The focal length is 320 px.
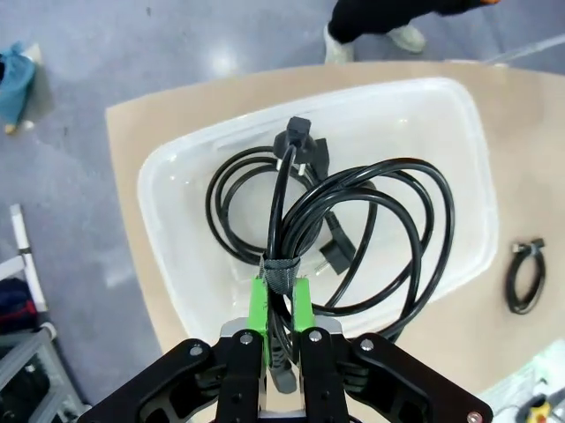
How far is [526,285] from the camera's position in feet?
1.507

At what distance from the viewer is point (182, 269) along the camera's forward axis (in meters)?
0.282

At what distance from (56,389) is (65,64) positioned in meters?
1.448

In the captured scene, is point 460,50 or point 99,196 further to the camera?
point 460,50

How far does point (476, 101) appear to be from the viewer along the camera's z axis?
396 millimetres

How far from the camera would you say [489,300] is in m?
0.447

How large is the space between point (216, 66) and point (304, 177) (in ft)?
3.342

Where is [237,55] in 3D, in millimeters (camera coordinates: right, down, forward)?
(-170, -647, 1152)

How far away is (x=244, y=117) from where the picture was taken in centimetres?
24.7

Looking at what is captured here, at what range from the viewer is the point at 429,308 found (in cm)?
42.7

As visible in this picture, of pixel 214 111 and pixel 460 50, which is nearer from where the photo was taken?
pixel 214 111

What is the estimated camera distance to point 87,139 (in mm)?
1118

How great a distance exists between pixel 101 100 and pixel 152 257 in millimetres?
1081

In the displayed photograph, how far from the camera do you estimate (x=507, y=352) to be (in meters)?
0.478

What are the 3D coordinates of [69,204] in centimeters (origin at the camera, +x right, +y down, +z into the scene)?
(-88.6, -5.5, 114.0)

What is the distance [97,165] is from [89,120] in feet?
0.638

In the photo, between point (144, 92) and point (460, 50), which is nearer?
point (144, 92)
